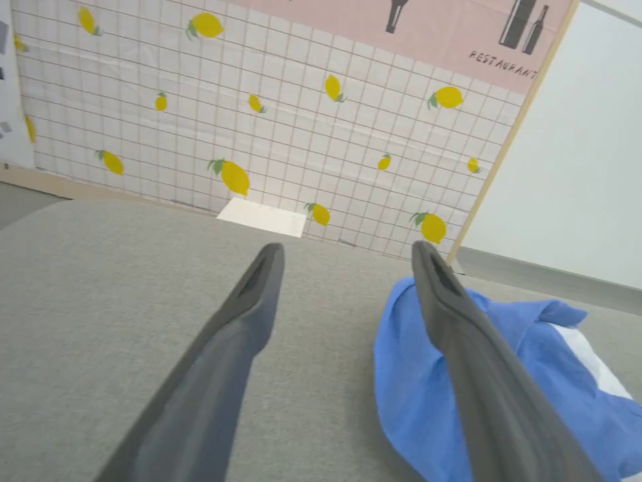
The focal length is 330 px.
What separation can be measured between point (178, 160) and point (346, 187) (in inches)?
17.90

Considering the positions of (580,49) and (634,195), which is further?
(634,195)

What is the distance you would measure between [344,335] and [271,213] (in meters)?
0.663

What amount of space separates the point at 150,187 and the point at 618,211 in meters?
1.505

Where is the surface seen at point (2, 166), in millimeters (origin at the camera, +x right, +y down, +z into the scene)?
(-891, -209, 922)

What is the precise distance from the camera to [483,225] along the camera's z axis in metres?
1.097

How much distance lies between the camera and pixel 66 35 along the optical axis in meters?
0.740

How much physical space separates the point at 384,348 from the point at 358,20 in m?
0.729

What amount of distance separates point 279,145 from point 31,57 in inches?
24.51

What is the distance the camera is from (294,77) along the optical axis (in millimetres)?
760

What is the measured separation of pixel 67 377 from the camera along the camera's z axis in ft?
0.720

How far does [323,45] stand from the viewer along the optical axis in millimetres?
721

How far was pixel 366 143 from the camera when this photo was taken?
827mm

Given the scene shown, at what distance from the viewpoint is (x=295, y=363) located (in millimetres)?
260

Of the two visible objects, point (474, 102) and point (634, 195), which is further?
point (634, 195)

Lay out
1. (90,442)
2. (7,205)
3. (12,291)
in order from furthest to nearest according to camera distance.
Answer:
(7,205) > (12,291) > (90,442)

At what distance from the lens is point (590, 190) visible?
3.314ft

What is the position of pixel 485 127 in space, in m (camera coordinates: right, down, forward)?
(0.415, -0.286, 0.785)

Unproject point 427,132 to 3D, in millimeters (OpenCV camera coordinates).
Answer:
(271, -276, 802)

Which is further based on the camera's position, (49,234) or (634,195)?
(634,195)

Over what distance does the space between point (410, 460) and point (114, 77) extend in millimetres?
961

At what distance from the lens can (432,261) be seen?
0.306 feet

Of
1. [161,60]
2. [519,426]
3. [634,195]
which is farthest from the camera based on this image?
[634,195]
